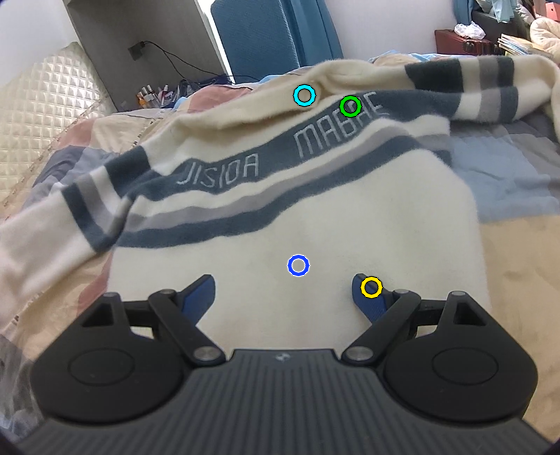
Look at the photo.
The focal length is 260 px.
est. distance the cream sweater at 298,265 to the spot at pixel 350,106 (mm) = 253
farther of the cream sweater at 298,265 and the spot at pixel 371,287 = cream sweater at 298,265
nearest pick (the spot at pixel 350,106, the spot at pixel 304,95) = spot at pixel 350,106
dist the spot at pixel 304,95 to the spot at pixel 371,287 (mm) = 383
